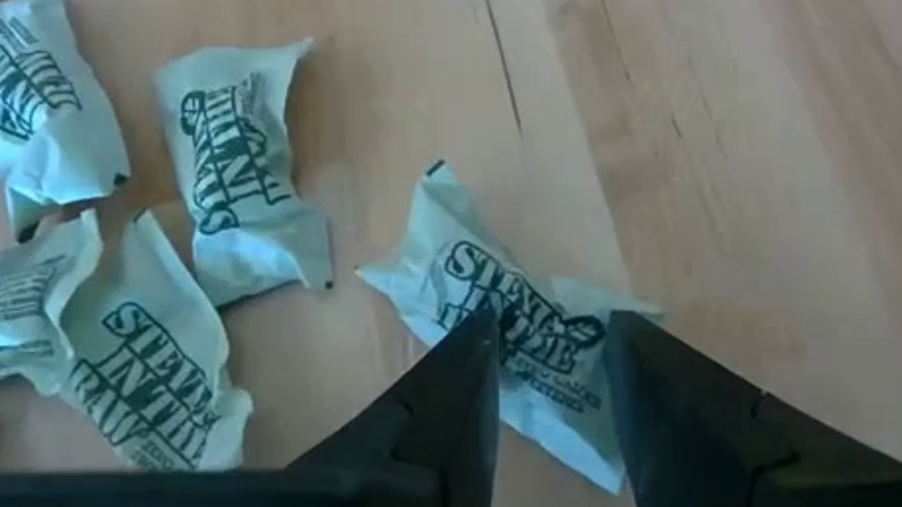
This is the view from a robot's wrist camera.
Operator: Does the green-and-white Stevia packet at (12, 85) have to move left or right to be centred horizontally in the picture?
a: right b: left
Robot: a
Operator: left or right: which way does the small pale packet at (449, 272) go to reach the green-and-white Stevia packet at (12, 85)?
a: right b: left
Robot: b
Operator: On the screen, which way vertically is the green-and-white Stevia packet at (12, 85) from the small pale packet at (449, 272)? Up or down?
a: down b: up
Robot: b
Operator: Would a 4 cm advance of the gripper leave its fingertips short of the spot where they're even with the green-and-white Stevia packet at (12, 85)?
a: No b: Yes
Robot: a
